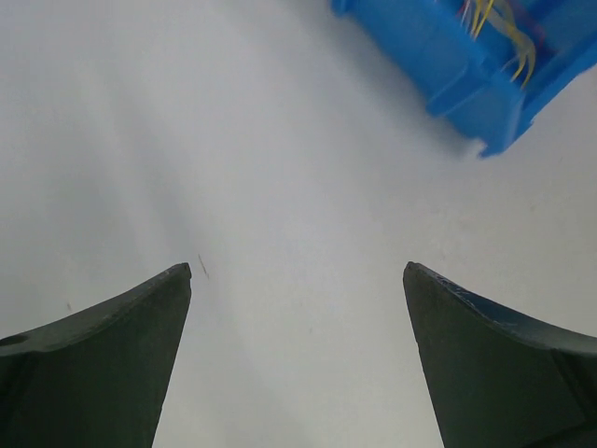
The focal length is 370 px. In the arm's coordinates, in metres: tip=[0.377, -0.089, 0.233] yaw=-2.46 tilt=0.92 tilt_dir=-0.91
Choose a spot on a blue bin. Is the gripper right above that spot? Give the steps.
Blue bin: at (467, 88)
Going straight down, the gripper lands at: (296, 252)
Error right in the image ≈ 0.134 m
Error up in the image ≈ 0.129 m
Image right, in the arm's axes = (cos(yaw), sin(yaw)) = (cos(-2.46), sin(-2.46)) = (-0.777, -0.630)
Image up, in the arm's axes = (-sin(yaw), cos(yaw)) = (0.630, -0.777)
Move = error right × image right + error up × image up = 0.134 × (-0.777, -0.630) + 0.129 × (0.630, -0.777) = (-0.023, -0.185) m
Goal = tip + move = (0.377, -0.089) + (-0.023, -0.185) = (0.354, -0.274) m
Distance to move = √((-0.023)² + (-0.185)²) = 0.186 m
Lined up (within 0.02 m)? 0.186 ≥ 0.02, so no
